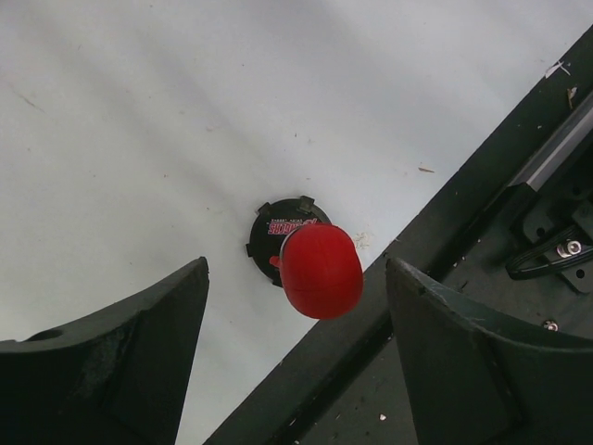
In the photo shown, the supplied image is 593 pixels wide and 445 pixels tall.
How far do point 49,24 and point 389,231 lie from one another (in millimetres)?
251

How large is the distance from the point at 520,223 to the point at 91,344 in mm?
262

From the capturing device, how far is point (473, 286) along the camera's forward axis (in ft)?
0.80

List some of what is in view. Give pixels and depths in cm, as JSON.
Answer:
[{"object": "red-headed figurine", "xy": [319, 270], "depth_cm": 14.4}, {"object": "black rail", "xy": [371, 312], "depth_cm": 24.1}]

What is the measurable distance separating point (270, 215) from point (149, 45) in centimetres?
13.3

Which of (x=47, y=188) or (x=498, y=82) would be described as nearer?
(x=47, y=188)

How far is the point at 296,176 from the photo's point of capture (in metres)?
0.24

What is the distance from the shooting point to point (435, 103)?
0.25m

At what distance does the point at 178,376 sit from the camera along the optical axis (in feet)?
0.37

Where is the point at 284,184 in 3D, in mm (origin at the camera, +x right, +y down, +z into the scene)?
(-10, -26, 235)

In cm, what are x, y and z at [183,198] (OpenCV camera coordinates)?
(-7.3, -1.7, 22.7)

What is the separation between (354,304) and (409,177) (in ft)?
0.41

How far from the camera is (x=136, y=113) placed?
0.742ft

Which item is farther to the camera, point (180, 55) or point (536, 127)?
point (536, 127)

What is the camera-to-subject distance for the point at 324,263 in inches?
5.68

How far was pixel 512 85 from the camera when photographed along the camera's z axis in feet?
0.85

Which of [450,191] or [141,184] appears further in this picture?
[450,191]

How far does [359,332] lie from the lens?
24.0 cm
